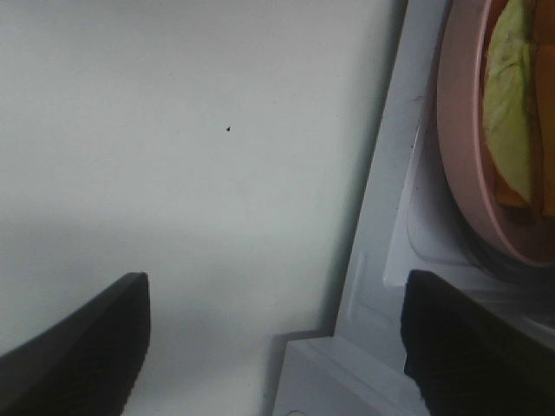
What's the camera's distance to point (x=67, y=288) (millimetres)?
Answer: 200 mm
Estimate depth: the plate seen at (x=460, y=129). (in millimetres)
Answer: 224 mm
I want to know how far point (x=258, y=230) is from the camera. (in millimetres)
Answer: 249 mm
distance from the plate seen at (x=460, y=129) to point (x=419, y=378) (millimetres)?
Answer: 149 mm
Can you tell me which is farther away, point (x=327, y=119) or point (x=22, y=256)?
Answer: Point (x=327, y=119)
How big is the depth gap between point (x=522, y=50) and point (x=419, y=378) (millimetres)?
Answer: 157 mm
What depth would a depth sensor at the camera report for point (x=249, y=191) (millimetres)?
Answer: 242 mm
